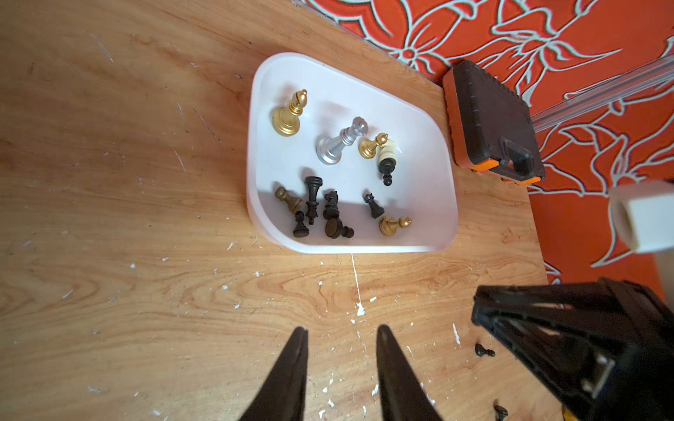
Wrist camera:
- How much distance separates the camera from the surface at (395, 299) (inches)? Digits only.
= 11.5
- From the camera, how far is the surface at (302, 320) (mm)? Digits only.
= 224
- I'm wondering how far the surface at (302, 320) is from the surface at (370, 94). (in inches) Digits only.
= 9.0
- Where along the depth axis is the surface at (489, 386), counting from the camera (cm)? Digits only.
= 35.1
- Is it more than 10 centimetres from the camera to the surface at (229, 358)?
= yes
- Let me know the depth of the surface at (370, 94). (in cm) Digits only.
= 25.6
